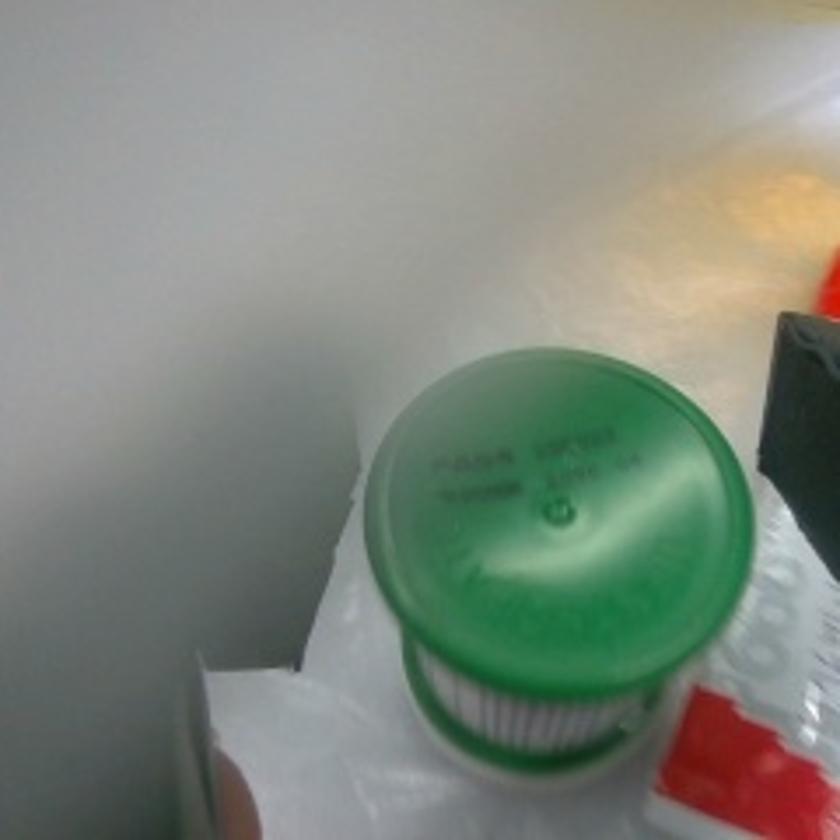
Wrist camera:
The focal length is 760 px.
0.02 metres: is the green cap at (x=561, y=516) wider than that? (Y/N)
Y
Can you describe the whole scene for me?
A round container with a green lid stands near the middle of a slightly blurry view, surrounded by pale, shiny material that looks like plastic. Red and white packaging is at the lower right, with a dark object above it at the right edge. A large, plain grey area fills much of the left side.
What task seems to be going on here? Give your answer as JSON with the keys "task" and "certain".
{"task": "picking up or handling a lidded container among packaged items", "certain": false}
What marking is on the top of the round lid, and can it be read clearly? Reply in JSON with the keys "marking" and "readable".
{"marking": "two lines of dark printed characters", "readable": false}
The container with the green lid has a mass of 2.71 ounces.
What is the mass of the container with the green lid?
2.71 ounces
